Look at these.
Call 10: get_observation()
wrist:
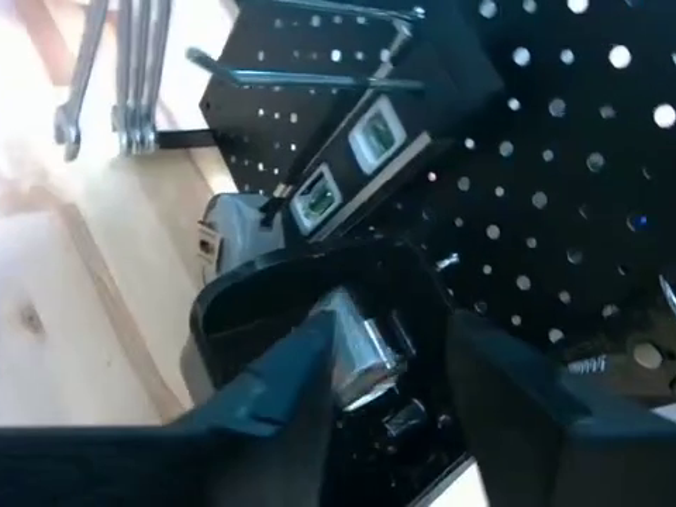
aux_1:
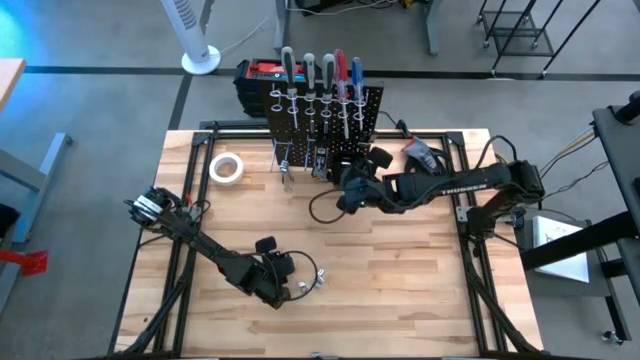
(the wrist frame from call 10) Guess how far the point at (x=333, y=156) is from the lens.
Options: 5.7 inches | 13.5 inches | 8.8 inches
8.8 inches
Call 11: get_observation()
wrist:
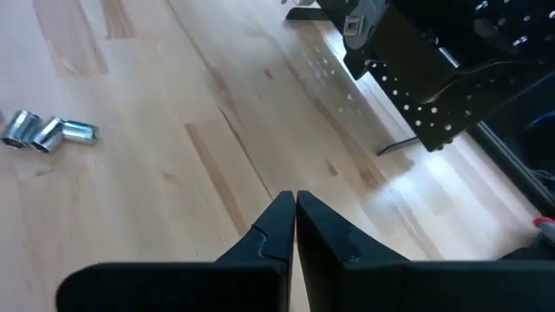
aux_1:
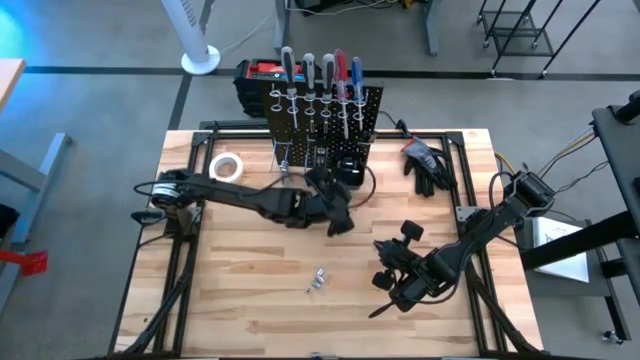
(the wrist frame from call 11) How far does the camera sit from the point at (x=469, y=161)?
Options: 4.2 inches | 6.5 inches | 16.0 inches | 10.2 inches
16.0 inches
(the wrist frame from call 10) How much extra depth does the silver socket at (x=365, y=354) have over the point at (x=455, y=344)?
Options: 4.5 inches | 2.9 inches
4.5 inches
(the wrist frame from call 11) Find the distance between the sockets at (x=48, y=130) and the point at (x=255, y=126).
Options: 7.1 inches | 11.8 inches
7.1 inches
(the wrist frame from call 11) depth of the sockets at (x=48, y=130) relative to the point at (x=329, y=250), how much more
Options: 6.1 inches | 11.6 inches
6.1 inches
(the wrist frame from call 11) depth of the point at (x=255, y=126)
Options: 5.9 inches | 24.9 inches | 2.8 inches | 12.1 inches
12.1 inches
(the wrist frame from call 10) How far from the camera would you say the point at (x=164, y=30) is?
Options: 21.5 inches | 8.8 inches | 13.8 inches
8.8 inches
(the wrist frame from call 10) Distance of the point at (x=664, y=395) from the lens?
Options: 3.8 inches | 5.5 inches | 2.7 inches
5.5 inches
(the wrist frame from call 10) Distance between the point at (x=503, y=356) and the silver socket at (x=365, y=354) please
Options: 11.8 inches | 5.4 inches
5.4 inches
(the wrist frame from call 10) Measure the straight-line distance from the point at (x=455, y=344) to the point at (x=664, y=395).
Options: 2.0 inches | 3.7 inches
3.7 inches
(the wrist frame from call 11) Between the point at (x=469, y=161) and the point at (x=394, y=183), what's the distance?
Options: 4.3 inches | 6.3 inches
6.3 inches
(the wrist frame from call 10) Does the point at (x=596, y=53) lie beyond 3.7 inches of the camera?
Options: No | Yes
Yes
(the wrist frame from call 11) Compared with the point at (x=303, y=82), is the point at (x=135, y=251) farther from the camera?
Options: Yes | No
No
